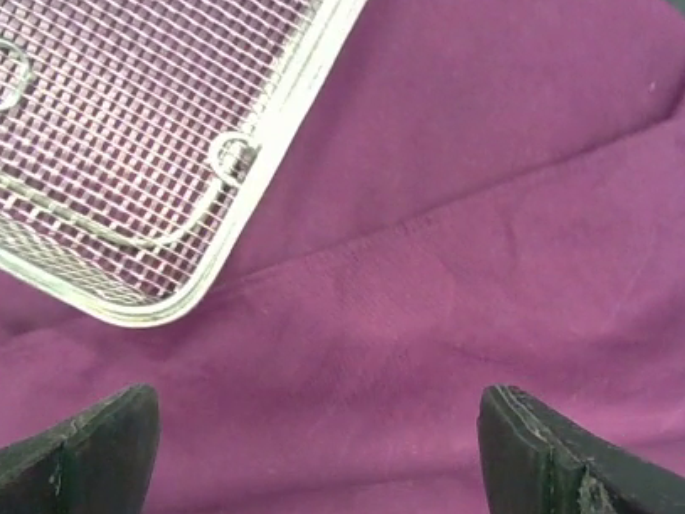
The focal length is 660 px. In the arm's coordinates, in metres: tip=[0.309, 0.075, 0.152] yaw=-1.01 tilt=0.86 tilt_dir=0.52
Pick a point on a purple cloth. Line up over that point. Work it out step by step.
Purple cloth: at (551, 189)
Spot straight below the gripper: (308, 354)
Offset right in the image: about 0.104 m
Offset up in the image: about 0.072 m
Image right, in the arm's axes = (cos(yaw), sin(yaw)) = (cos(-1.01), sin(-1.01)) = (0.532, -0.847)
Image up, in the arm's axes = (-sin(yaw), cos(yaw)) = (0.847, 0.532)
Move = offset right * image right + offset up * image up = 0.104 * (0.532, -0.847) + 0.072 * (0.847, 0.532) = (0.116, -0.050) m
Goal = tip + move = (0.309, 0.075) + (0.116, -0.050) = (0.425, 0.025) m
Distance to move = sqrt(0.116^2 + (-0.050)^2) = 0.126 m
Lined up to begin with (within 0.02 m)? 0.126 >= 0.02, so no
